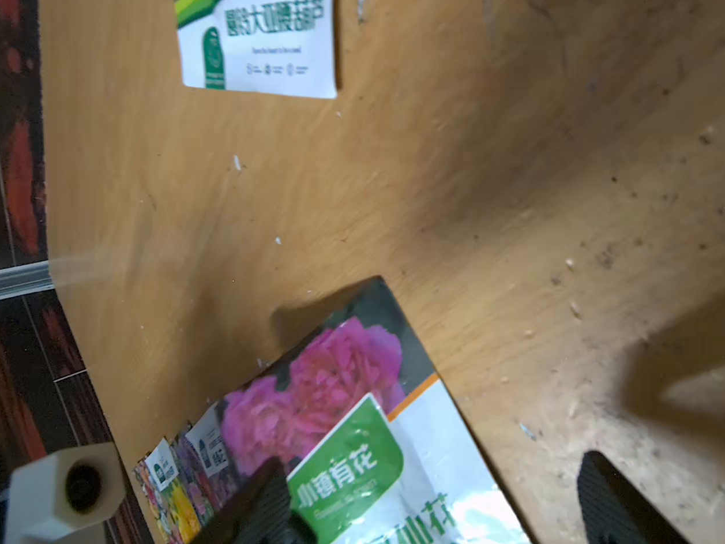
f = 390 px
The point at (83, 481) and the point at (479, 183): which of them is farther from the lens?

Farther: the point at (83, 481)

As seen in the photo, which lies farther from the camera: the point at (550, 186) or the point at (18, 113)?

It would be the point at (18, 113).

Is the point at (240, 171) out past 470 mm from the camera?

no

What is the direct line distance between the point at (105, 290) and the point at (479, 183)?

Around 527 mm, point to point.

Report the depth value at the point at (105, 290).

Approximately 516 mm.

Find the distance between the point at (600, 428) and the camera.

About 100 mm from the camera.

